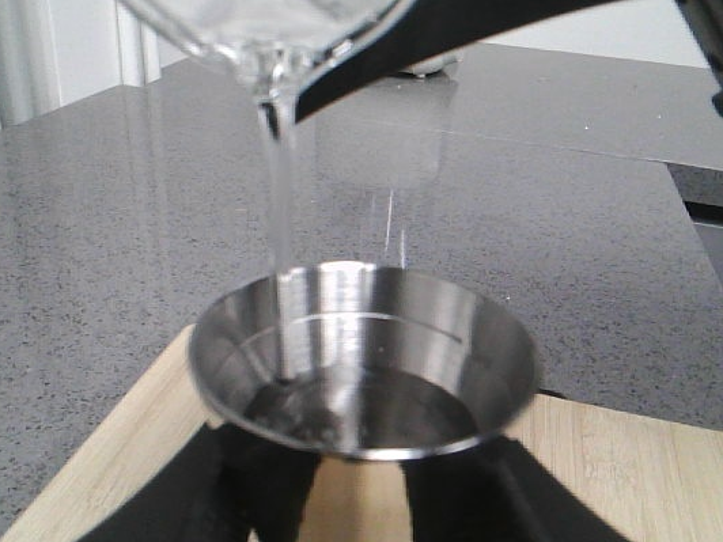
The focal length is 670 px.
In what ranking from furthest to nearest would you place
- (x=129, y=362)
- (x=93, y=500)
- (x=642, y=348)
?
(x=642, y=348), (x=129, y=362), (x=93, y=500)

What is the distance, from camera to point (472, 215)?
55.2cm

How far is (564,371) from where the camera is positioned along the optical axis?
1.219ft

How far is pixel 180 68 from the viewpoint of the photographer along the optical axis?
90.0 centimetres

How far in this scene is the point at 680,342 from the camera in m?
0.407

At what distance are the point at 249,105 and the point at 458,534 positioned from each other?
2.394 ft

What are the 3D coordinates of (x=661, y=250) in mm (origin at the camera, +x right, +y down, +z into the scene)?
(230, -16, 521)

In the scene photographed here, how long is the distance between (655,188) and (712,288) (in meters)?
0.196

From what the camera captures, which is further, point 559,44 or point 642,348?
point 559,44

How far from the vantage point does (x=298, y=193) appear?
1.846ft

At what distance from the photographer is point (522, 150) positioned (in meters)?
0.714

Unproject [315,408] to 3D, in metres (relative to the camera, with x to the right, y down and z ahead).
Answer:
(-0.007, 0.022, 0.110)

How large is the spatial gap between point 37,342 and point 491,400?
1.053 feet

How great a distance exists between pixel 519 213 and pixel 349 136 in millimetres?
228

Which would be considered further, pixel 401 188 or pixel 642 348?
pixel 401 188

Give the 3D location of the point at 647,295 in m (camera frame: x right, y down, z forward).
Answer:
(0.192, 0.016, 0.456)

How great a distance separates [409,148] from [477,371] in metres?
0.603

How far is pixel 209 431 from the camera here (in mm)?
97

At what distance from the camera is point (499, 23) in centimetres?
10.4

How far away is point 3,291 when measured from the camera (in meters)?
0.396

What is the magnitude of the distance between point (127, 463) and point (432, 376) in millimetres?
195

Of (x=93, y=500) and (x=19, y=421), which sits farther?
(x=19, y=421)

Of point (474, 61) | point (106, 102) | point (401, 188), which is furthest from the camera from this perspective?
point (474, 61)
